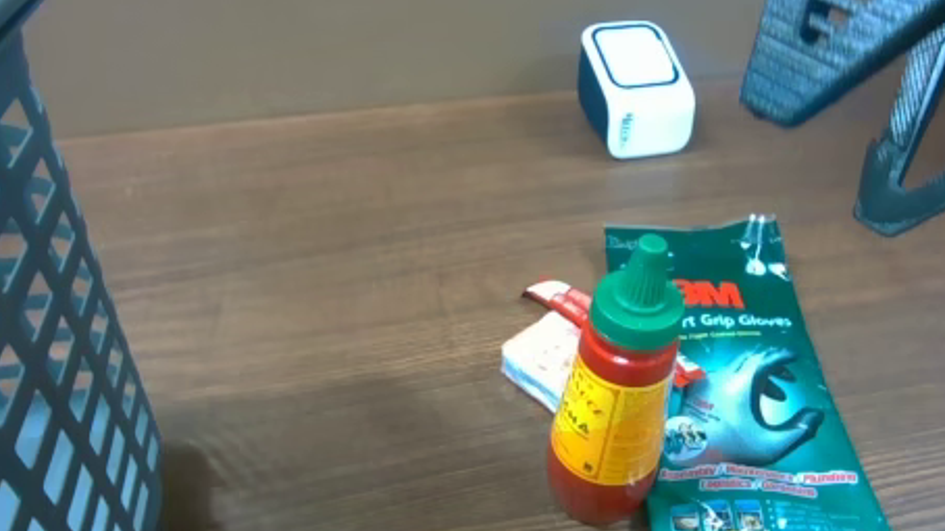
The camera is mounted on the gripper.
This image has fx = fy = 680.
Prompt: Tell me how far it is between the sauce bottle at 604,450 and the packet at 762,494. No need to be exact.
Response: About 11 cm

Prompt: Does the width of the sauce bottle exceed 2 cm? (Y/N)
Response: Y

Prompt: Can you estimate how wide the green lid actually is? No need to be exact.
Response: About 4 cm

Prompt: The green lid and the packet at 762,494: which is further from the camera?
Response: The packet

